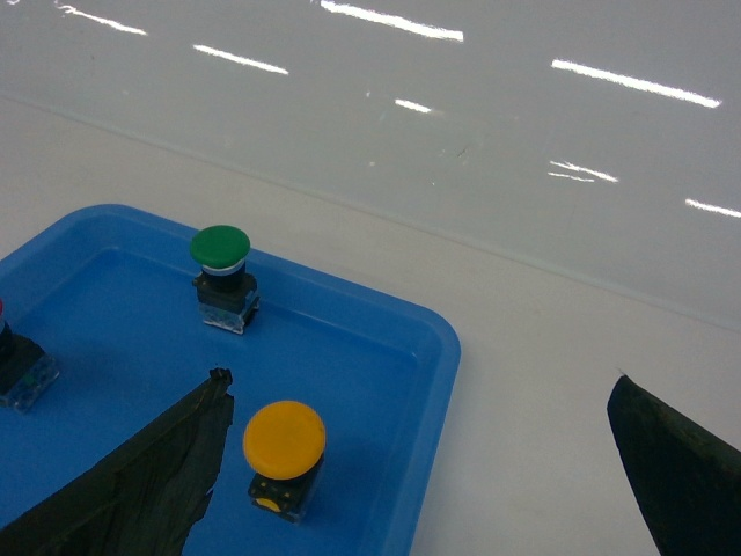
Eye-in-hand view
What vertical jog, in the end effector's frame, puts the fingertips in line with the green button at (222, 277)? For the arm to point straight at the green button at (222, 277), its up/down shift in the gripper frame is 7.4 cm down.
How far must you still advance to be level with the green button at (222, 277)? 18.7 cm from the fingertips.
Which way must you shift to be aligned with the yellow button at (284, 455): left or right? It's left for the yellow button at (284, 455).
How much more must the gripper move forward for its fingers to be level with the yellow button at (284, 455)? 6.7 cm more.
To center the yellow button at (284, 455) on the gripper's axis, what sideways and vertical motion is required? You'd move 5.2 cm to the left and 10.0 cm down.
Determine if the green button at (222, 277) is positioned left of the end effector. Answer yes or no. Yes.
